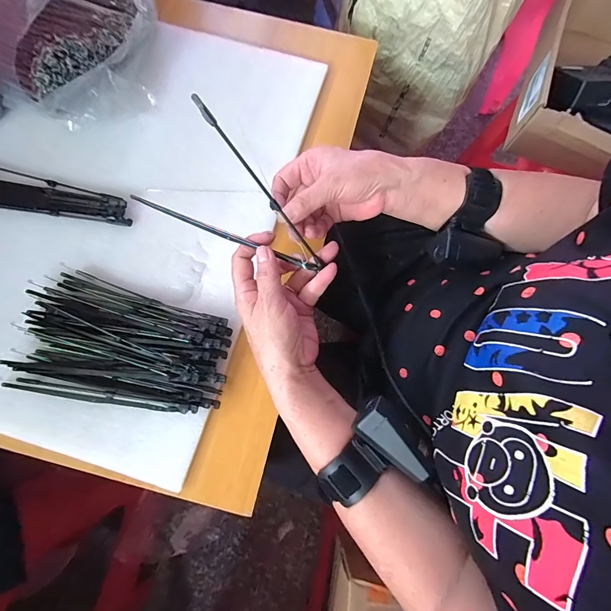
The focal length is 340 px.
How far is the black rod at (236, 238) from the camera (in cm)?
32.6
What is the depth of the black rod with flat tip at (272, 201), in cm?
28.3
